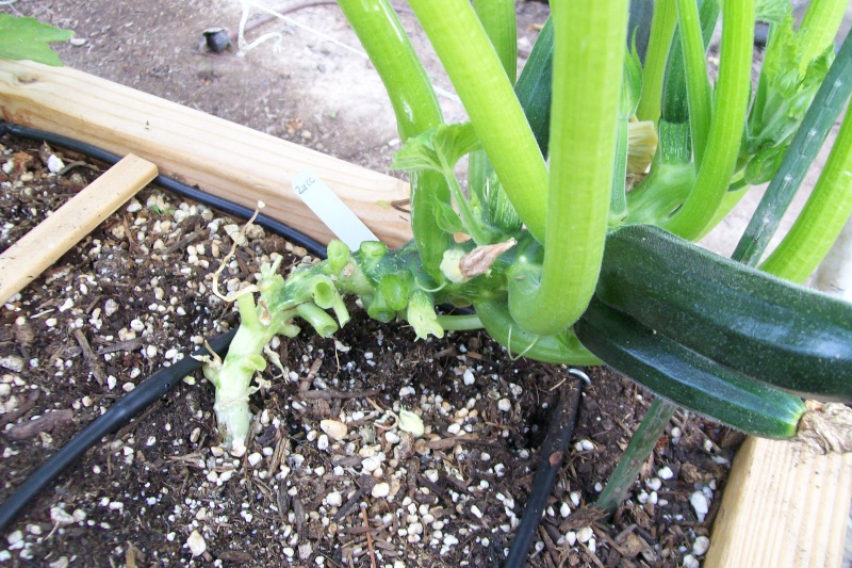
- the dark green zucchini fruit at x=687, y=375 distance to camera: 63.3 cm.
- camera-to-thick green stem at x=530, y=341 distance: 74.3 cm.
